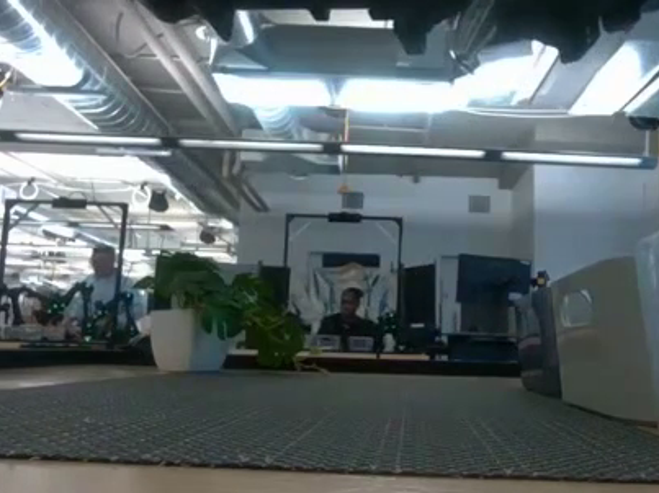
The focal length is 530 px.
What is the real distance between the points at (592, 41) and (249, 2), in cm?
24.2
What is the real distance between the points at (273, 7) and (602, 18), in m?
0.231
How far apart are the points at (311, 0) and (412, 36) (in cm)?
8.4
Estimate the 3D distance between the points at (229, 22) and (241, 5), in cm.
1.4
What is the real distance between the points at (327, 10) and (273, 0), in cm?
3.8
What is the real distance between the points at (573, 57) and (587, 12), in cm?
3.2
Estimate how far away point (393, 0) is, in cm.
39.9
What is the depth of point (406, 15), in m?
0.378
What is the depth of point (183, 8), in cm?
38.4
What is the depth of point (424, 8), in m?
0.357
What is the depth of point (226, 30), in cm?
36.9
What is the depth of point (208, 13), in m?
0.348
